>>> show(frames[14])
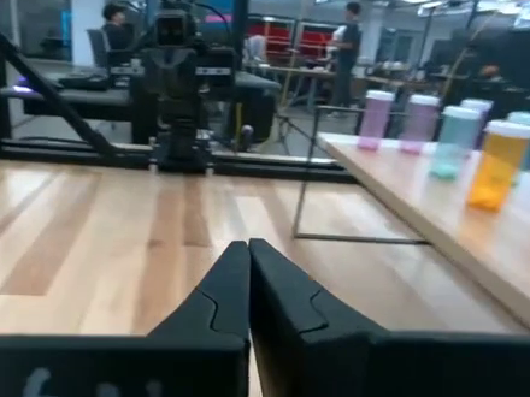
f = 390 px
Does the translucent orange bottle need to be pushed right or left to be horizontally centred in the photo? left
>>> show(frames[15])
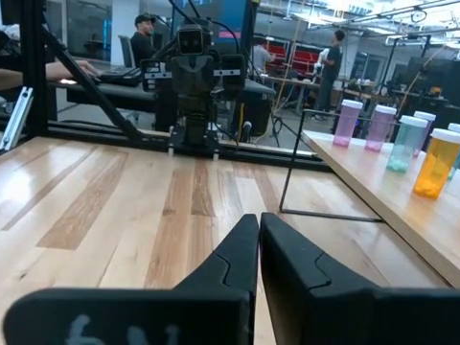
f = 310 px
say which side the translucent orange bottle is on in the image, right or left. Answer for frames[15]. right
